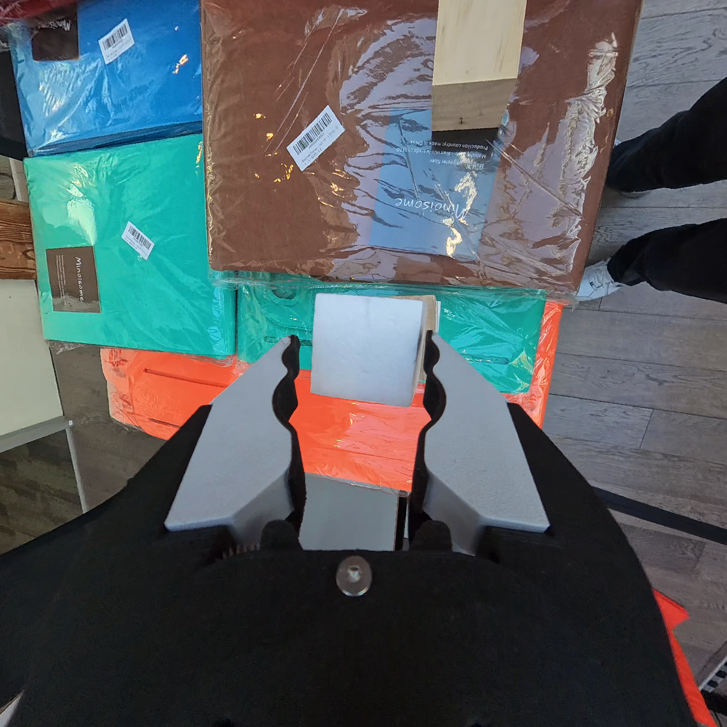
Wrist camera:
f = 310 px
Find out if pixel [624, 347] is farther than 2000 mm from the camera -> no
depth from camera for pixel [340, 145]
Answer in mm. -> 258
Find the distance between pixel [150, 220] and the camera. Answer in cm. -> 38.4
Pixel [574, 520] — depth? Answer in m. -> 0.062
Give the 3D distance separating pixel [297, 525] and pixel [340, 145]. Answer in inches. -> 15.3
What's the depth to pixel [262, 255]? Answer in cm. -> 29.6
